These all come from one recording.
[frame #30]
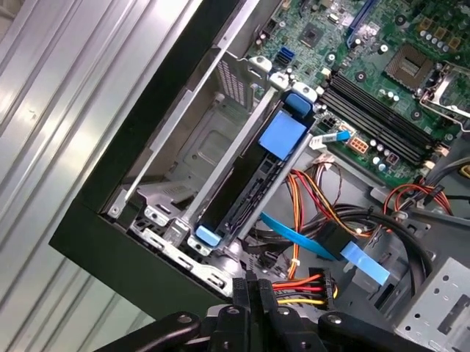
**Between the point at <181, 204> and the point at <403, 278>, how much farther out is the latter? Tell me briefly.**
Around 76 mm deeper.

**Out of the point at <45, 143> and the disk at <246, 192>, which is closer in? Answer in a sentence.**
It looks like the disk at <246, 192> is nearer.

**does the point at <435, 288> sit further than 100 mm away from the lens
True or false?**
True.

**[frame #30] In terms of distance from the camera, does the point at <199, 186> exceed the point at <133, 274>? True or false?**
True.

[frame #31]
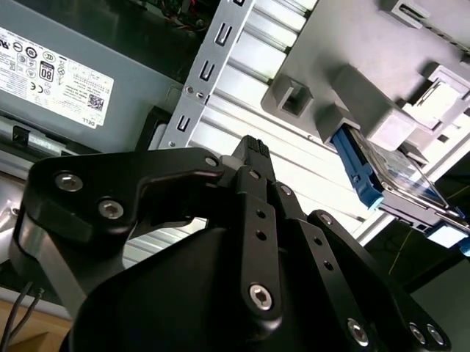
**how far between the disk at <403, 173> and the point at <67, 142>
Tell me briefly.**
Close to 294 mm.

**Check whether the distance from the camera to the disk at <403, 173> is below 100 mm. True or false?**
False.

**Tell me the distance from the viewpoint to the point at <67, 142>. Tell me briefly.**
Roughly 213 mm from the viewpoint.

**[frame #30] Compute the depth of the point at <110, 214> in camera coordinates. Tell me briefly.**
Somewhere near 187 mm.

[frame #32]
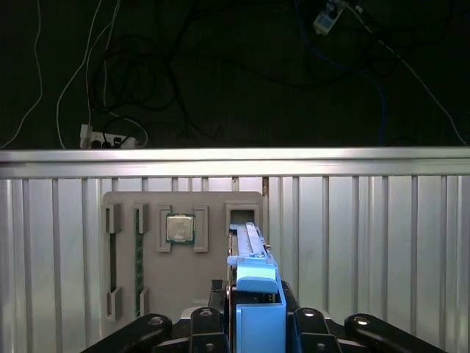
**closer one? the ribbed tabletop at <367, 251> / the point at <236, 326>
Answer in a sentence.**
The point at <236, 326> is closest.

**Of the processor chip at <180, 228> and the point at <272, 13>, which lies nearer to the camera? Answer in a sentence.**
The processor chip at <180, 228> is nearer the lens.

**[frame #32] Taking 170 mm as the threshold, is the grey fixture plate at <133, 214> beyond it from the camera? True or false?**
True.

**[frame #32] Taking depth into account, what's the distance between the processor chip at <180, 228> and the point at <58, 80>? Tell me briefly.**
Approximately 1193 mm.

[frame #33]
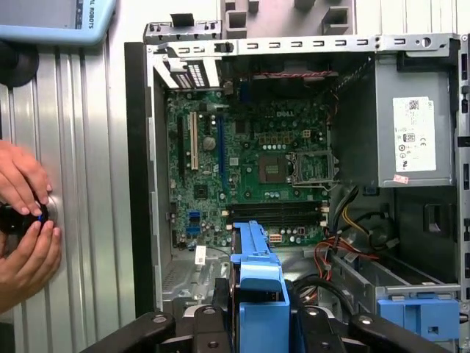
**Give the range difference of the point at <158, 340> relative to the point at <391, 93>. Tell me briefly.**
-206 mm.

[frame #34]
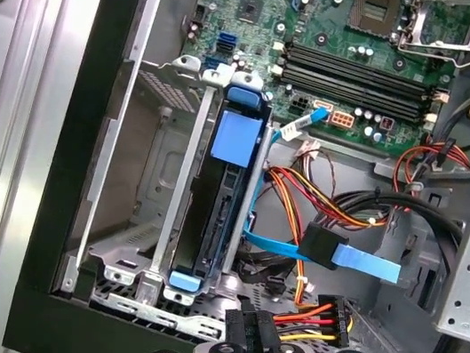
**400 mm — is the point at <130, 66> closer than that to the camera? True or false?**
True.

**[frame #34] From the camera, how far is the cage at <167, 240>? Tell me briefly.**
Somewhere near 196 mm.

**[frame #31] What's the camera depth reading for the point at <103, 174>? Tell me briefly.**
81 mm.

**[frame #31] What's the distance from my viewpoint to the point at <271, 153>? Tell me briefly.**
About 395 mm from the camera.

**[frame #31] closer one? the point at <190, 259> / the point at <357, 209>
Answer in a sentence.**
The point at <190, 259> is closer to the camera.

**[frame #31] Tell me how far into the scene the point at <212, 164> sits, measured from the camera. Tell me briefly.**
Looks like 115 mm.

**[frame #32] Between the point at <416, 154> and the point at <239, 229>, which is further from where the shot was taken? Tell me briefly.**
The point at <416, 154>, by depth.

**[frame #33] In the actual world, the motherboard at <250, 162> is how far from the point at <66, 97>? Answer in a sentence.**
That's roughly 312 mm.

